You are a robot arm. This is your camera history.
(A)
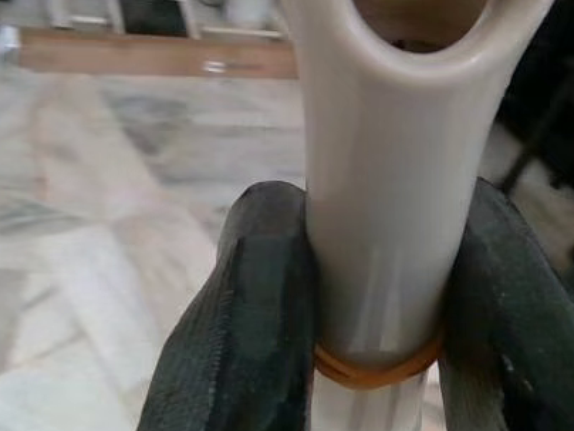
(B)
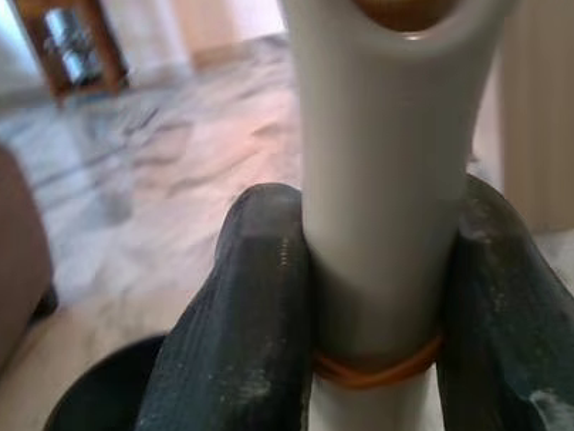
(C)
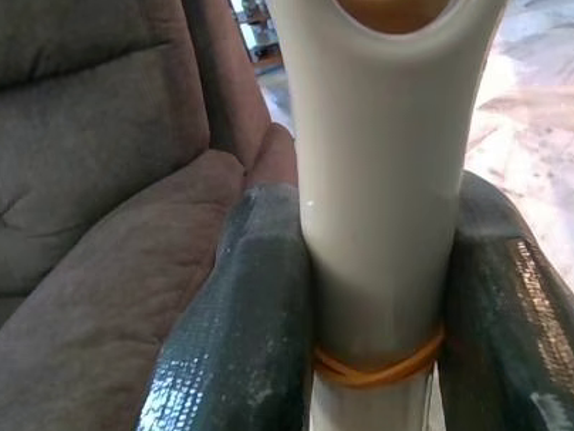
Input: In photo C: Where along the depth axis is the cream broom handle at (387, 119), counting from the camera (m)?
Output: 0.061 metres.
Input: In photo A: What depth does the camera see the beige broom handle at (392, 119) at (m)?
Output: 0.059 metres.
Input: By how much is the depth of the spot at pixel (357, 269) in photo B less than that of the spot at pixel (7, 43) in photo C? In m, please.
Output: 0.765 metres.
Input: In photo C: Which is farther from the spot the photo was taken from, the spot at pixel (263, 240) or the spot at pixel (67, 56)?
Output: The spot at pixel (67, 56).
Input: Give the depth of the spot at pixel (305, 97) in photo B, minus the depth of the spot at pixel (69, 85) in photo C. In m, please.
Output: -0.791 metres.
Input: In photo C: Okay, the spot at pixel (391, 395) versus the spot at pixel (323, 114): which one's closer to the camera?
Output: The spot at pixel (323, 114).
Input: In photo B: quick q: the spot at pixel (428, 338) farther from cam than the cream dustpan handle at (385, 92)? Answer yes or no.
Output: Yes.
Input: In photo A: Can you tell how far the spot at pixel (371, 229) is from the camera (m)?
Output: 0.069 metres.
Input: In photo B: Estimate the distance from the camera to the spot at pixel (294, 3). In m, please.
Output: 0.059 metres.
